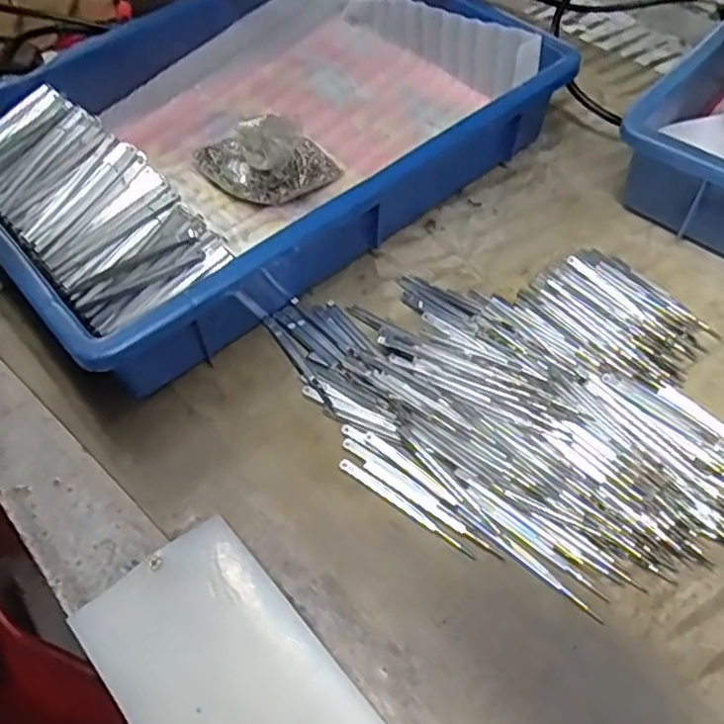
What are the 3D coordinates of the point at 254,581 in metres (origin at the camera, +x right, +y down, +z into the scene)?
(-0.057, 0.117, 0.361)

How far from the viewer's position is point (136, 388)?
415 mm

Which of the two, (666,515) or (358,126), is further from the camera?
(358,126)

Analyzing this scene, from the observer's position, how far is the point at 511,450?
38.9cm

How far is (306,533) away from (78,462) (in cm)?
14.5

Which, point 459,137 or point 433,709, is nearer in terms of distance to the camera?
point 433,709

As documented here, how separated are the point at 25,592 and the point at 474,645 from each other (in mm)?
836

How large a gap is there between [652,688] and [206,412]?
0.29m

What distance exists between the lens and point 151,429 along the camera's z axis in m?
0.42

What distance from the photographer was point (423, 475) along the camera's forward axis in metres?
0.40

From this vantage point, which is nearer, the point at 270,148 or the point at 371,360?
the point at 371,360

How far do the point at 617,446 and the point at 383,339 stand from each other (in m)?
0.15

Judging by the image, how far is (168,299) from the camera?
1.266 ft

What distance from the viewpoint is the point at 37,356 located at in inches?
17.80

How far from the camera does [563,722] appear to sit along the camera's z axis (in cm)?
32.9

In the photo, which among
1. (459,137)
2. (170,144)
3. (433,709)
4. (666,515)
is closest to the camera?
(433,709)

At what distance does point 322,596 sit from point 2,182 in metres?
0.34

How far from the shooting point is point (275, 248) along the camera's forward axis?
41.2cm

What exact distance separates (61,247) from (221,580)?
222mm

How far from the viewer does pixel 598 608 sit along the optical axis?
358 mm

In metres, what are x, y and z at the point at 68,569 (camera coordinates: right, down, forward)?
(-0.161, 0.113, 0.369)

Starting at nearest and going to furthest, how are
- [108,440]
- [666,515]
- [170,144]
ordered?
[666,515]
[108,440]
[170,144]

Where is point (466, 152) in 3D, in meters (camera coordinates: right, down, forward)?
(0.076, -0.152, 0.489)
